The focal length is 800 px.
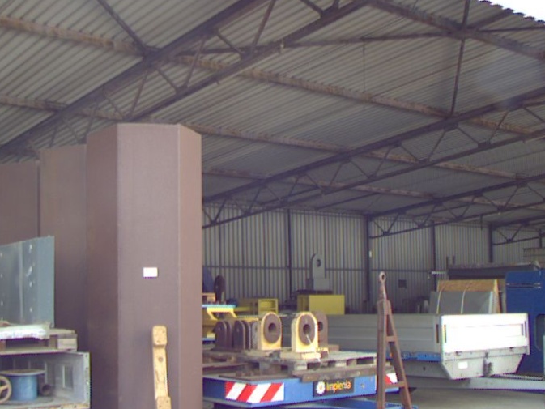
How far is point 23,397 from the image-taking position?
18.0 ft

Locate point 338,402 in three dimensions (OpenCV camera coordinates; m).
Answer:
(0.60, 1.77, 7.54)

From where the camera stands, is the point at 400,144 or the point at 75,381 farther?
the point at 400,144

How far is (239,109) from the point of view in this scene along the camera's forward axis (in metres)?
15.9

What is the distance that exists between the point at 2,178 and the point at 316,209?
19.6 metres

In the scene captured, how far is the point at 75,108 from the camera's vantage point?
13751mm

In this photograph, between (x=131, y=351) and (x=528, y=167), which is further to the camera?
(x=528, y=167)

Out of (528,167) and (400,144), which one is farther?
(528,167)

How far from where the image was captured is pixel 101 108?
14749 millimetres

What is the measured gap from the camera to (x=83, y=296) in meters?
6.69

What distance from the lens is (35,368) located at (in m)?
5.68

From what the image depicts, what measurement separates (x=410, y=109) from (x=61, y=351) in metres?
11.8

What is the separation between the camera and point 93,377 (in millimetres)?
6256

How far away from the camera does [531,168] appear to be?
80.3ft

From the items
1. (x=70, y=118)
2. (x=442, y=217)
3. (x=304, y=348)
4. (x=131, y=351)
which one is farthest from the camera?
(x=442, y=217)

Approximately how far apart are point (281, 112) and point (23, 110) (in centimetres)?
510

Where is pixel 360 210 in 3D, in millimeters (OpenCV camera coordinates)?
(2912, 209, 28158)

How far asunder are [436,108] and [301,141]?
2.98 meters

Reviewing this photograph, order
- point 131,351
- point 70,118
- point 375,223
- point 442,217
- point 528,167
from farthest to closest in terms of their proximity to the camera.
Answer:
point 442,217, point 375,223, point 528,167, point 70,118, point 131,351

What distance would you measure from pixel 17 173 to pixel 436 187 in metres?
19.7

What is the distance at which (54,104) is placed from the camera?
14.0 m

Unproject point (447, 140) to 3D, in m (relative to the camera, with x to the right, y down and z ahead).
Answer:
(4.07, -1.42, 20.11)

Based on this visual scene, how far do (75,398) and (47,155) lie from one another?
2086mm
